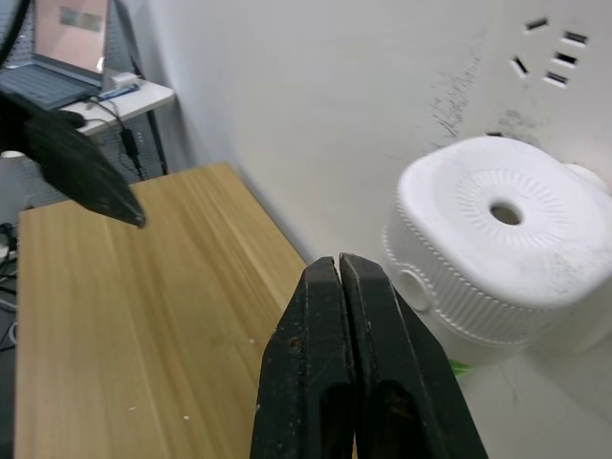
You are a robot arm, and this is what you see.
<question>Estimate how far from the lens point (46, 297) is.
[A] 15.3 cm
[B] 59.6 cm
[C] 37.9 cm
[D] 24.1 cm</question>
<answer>C</answer>
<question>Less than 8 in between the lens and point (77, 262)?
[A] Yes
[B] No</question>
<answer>B</answer>
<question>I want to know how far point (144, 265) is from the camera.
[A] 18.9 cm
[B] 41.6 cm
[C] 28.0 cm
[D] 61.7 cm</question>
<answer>B</answer>
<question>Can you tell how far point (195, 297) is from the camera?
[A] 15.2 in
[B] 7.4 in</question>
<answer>A</answer>
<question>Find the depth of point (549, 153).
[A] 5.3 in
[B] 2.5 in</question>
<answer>A</answer>
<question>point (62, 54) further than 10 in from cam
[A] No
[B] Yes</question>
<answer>B</answer>
